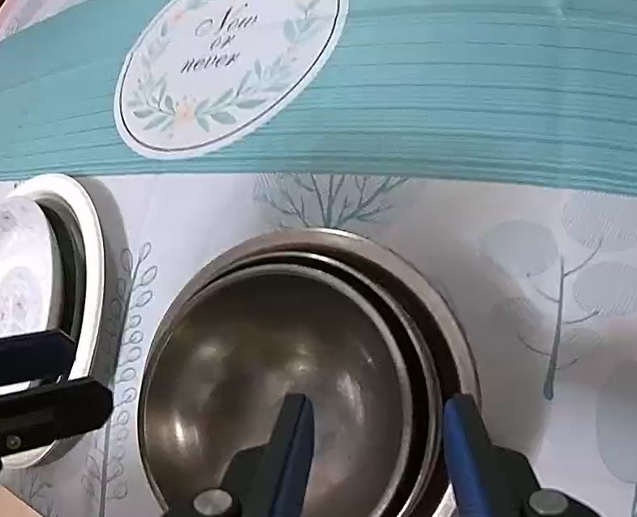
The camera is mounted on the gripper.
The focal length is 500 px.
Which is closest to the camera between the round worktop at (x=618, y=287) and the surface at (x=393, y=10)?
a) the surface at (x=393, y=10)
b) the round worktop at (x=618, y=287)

b) the round worktop at (x=618, y=287)

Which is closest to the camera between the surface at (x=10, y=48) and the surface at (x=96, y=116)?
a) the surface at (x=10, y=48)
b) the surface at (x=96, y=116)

b) the surface at (x=96, y=116)

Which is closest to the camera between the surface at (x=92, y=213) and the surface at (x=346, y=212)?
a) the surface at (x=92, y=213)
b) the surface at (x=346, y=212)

b) the surface at (x=346, y=212)

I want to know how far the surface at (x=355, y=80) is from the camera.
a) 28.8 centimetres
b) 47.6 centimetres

a) 28.8 centimetres

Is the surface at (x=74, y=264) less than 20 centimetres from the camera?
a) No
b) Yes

a) No

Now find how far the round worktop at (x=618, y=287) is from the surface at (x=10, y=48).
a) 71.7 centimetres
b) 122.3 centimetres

a) 71.7 centimetres

